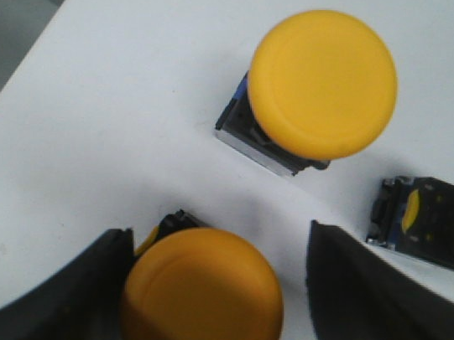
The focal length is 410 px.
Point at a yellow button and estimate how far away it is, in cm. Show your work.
Pixel: (202, 303)
Opposite edges: (122, 294), (281, 294)
Size in the image = 281 - 122 = 159 px
True size ≈ 3.7 cm
Depth = focal length * true size / size in the image = 410 * 3.7 / 159 = 9.5 cm
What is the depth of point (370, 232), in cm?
17.6
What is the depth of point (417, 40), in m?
0.190
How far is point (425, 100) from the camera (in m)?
0.187
